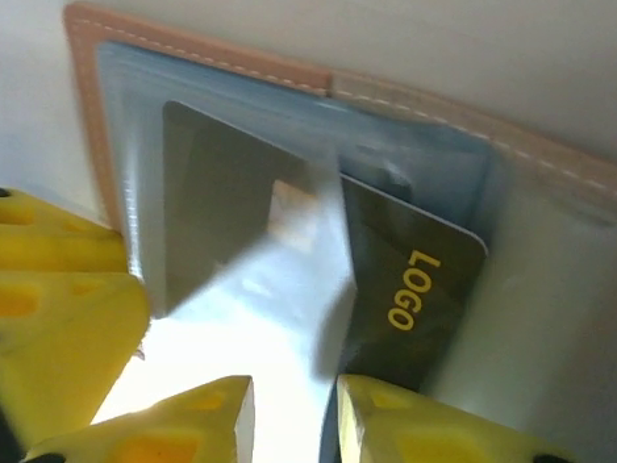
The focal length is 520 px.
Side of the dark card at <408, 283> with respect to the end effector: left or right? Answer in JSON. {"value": "right"}
